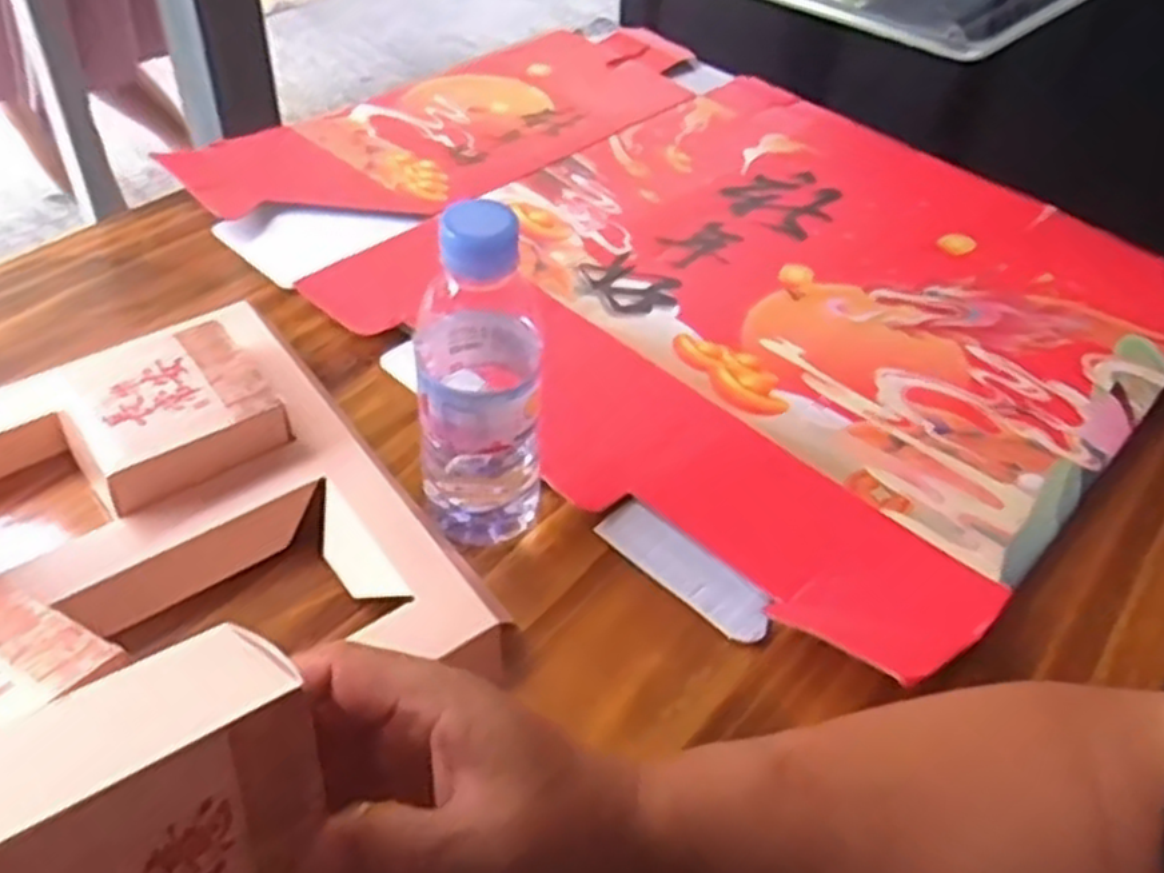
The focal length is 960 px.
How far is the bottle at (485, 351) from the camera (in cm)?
43.6
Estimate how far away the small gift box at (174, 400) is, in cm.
47.8
